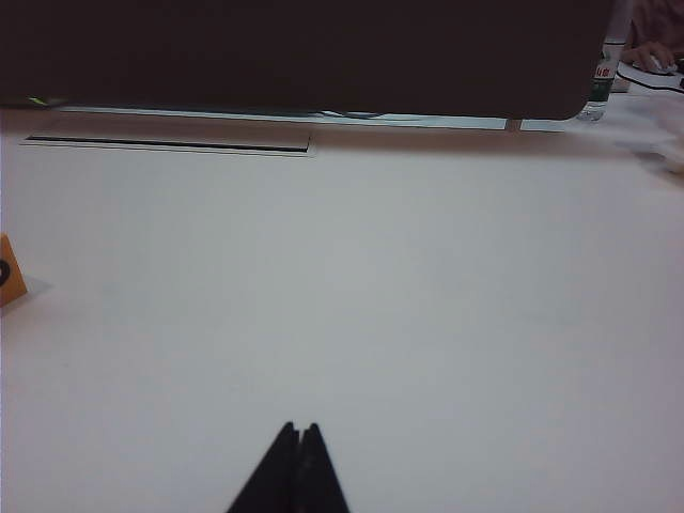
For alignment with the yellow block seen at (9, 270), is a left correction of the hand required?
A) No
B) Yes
B)
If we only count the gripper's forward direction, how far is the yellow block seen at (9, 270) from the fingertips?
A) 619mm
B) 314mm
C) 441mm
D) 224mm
D)
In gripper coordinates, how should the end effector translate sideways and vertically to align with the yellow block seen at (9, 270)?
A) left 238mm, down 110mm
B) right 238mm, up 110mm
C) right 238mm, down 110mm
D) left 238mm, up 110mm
A)
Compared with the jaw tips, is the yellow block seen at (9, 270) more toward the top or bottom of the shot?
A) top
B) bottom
A)
